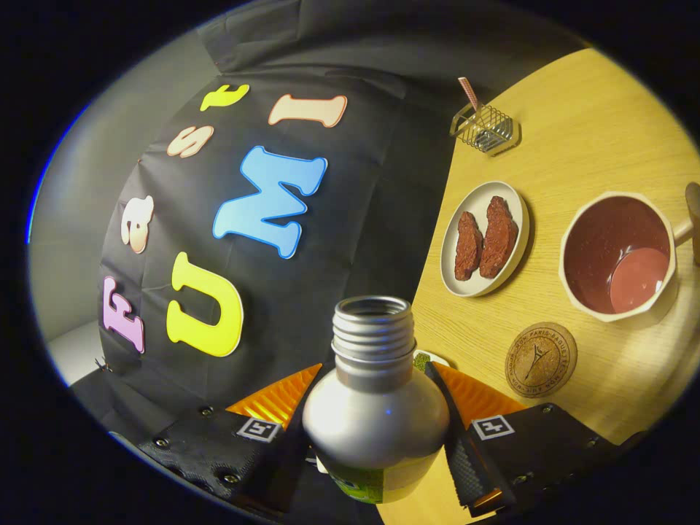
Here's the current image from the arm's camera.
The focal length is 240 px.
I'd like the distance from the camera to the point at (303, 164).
Relative to the camera, the point at (303, 164) sits at a depth of 61.9 centimetres.

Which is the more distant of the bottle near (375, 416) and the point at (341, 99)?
Depth comparison of the bottle near (375, 416) and the point at (341, 99): the farther is the point at (341, 99).

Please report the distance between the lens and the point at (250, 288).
In camera coordinates, the point at (250, 288) has a depth of 59.0 centimetres.

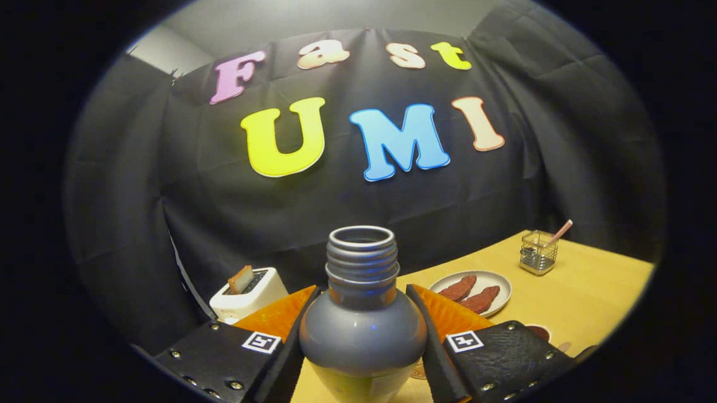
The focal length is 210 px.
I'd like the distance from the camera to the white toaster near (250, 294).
Relative to the camera, the white toaster near (250, 294) sits at a depth of 30.9 centimetres.

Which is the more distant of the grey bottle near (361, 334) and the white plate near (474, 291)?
Depth comparison of the grey bottle near (361, 334) and the white plate near (474, 291): the farther is the white plate.

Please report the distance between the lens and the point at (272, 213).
In camera coordinates, the point at (272, 213) has a depth of 61.8 centimetres.

